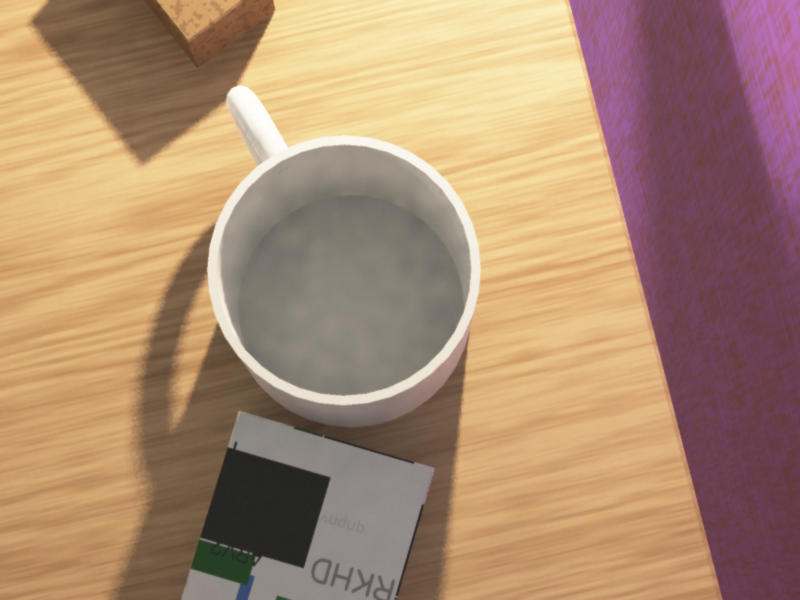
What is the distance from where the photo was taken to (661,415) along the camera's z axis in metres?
0.730

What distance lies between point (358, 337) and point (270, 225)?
0.176ft

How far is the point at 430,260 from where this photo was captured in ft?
2.411

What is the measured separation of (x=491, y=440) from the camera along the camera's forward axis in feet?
2.391

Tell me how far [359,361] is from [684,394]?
0.403m

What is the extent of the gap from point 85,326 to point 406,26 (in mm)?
169

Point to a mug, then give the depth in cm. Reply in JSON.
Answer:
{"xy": [342, 273], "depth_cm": 73.4}

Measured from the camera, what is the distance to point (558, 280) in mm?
738

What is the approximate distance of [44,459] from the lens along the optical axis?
728mm

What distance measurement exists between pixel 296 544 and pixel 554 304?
0.135m

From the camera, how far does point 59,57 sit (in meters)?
0.751

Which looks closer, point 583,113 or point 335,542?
point 335,542

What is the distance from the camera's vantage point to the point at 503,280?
2.421 ft

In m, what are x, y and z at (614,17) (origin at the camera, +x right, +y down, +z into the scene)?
(0.114, -0.150, 1.035)

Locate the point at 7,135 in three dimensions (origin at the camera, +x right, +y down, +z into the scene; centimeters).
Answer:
(-15.1, -6.3, 74.7)

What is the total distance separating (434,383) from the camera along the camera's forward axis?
69.0 centimetres

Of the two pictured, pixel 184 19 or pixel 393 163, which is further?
pixel 184 19
